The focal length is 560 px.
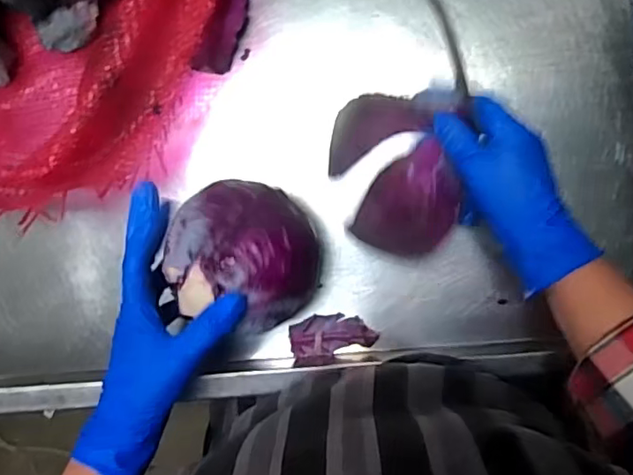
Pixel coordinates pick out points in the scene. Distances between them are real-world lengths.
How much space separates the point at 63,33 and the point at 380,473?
0.432 meters

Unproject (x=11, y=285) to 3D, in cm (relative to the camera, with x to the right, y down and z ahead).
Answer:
(-28.7, 4.5, 52.7)

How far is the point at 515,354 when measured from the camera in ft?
1.554

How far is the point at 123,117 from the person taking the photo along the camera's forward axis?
452 mm

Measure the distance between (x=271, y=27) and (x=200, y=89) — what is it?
8.2 centimetres

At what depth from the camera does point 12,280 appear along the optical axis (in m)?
0.526

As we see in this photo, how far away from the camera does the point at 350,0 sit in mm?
475

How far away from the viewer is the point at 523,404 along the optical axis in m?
0.373

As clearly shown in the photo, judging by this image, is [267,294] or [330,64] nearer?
[267,294]

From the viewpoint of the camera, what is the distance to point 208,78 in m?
0.485

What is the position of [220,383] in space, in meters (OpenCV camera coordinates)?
(-0.082, 0.123, 0.479)

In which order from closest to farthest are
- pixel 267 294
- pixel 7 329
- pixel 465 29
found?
1. pixel 267 294
2. pixel 465 29
3. pixel 7 329

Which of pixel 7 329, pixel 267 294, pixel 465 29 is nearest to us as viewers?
pixel 267 294

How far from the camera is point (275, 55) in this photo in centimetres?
48.5

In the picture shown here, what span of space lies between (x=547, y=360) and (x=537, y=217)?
14.7 centimetres

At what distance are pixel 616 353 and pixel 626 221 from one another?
0.550 ft

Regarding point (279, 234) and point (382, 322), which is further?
point (382, 322)

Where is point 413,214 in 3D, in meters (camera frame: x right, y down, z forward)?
(0.079, -0.019, 0.456)

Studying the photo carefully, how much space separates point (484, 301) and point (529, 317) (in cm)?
3.8

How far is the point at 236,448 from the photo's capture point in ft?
0.955

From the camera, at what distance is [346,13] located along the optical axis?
18.71 inches

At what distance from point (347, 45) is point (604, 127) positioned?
0.740ft
